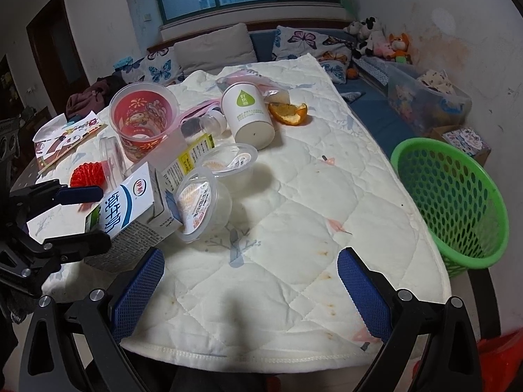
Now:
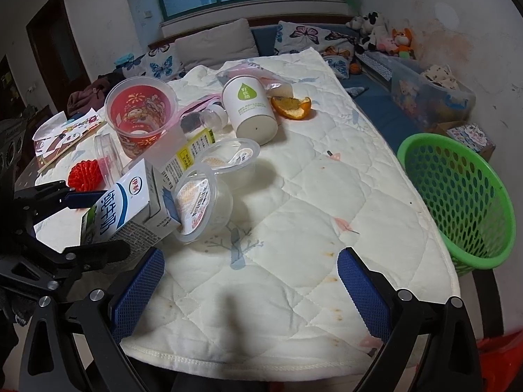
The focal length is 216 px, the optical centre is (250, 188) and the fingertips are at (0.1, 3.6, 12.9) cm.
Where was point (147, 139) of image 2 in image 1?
[149, 143]
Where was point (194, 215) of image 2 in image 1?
[196, 215]
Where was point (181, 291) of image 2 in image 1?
[183, 287]
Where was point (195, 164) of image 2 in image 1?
[196, 168]
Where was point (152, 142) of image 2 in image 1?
[154, 146]
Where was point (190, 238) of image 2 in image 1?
[191, 237]
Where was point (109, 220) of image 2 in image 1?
[113, 220]
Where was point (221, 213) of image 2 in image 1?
[221, 214]
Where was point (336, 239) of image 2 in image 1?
[330, 239]
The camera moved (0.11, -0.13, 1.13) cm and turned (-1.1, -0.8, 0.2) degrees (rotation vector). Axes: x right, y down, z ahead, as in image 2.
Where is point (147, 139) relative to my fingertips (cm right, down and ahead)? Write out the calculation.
In image 1: (149, 143)
Lens distortion: too large to triangulate
Estimated depth ≈ 23.8 cm
Right of the camera ≈ -12.6 cm
Down from the camera ≈ -6.0 cm
From the fingertips = (right, down, depth) - fingertips = (-12.6, -6.0, 23.8) - (0.1, 3.6, 12.9) = (-12.7, -9.6, 10.9) cm
Between the fingers? no
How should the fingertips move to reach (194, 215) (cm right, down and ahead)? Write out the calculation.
In image 1: (196, 215)
Lens distortion: small
Corrected for the turn = (196, 215) rotated by (1.1, 0.8, -0.2) degrees = (199, 211)
Shift in x = 199 - 194 = 5 px, too small to triangulate
Estimated depth ≈ 16.6 cm
Right of the camera = (x - centre x) × depth / focal length = (194 - 250) × 16.6 / 216 = -4.3 cm
Down from the camera = (y - centre y) × depth / focal length = (215 - 188) × 16.6 / 216 = 2.1 cm
From the fingertips = (right, down, depth) - fingertips = (-4.3, 2.1, 16.6) - (0.1, 3.6, 12.9) = (-4.4, -1.5, 3.7) cm
Between the fingers? no
